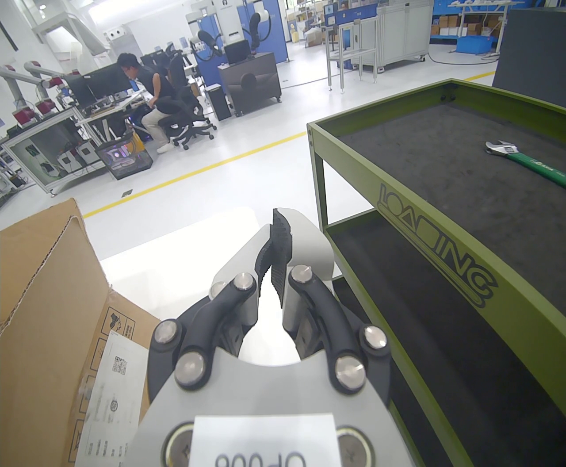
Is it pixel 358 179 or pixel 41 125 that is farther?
pixel 41 125

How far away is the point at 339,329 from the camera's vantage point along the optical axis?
68 millimetres

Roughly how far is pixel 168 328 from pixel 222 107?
11.113 ft

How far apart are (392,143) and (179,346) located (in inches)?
18.09

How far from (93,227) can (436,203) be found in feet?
7.57

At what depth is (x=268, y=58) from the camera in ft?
8.45

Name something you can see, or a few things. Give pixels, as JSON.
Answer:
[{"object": "box wall", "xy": [40, 309]}, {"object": "green cart", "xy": [441, 275]}, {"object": "wrench", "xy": [525, 161]}]

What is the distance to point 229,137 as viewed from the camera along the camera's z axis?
245.7 cm

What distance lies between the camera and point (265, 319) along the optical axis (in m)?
0.34

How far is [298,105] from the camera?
8.777 ft

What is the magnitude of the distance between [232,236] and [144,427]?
0.44 m

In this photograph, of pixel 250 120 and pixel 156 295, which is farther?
pixel 250 120

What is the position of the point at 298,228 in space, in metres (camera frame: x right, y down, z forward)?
(0.013, 0.000, 0.108)

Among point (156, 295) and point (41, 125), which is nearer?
point (156, 295)

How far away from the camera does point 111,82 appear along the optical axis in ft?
7.95

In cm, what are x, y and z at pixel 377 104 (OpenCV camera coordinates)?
(22.7, -27.0, 43.3)

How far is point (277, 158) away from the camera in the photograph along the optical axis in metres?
1.90

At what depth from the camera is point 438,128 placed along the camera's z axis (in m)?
0.39
